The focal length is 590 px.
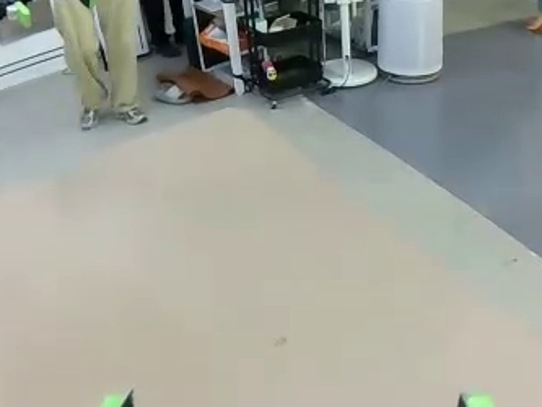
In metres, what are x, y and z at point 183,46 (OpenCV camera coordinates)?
(-0.603, -1.090, 3.903)

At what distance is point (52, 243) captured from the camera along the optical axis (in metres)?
0.835

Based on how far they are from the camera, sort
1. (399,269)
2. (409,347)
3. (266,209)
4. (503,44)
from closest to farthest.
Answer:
(409,347) < (399,269) < (266,209) < (503,44)

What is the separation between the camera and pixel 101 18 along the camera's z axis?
2689mm

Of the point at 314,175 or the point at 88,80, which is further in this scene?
the point at 88,80

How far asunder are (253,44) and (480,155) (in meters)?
1.307

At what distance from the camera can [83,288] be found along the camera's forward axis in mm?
742

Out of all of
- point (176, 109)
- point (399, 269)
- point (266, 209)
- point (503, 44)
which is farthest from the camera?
point (503, 44)

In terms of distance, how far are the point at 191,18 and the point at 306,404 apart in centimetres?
331.4

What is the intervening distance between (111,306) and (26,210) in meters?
0.318

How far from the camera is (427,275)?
2.287 feet

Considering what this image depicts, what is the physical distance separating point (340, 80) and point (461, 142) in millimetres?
866

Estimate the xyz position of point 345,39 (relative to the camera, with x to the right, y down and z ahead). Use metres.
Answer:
(0.425, -0.935, 3.220)

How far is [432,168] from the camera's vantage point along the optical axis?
2525 millimetres

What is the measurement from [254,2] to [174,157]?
86.81 inches

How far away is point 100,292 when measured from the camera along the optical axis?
73.1cm

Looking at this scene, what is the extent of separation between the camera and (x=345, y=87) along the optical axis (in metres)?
3.278

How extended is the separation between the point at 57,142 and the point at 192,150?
7.545 ft

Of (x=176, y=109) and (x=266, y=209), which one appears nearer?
(x=266, y=209)

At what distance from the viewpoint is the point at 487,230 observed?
2.134 metres

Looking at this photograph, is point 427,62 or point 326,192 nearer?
point 326,192

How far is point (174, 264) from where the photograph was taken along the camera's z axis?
0.764 meters

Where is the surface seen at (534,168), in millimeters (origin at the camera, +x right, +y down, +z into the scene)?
(1195, -171, 2461)
